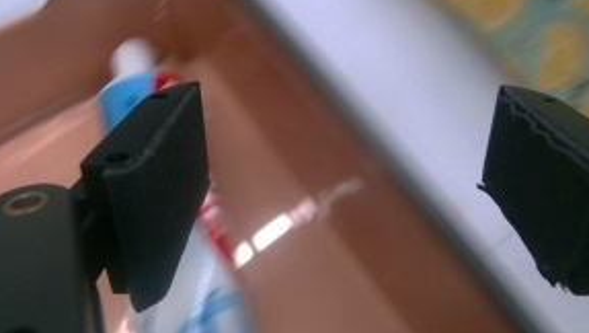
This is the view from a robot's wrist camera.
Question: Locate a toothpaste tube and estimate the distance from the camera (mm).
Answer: (193, 321), 155mm

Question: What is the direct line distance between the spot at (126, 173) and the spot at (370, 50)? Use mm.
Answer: 195mm

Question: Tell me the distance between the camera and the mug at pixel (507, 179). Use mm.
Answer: not in view

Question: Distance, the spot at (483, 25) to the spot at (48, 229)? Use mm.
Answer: 253mm

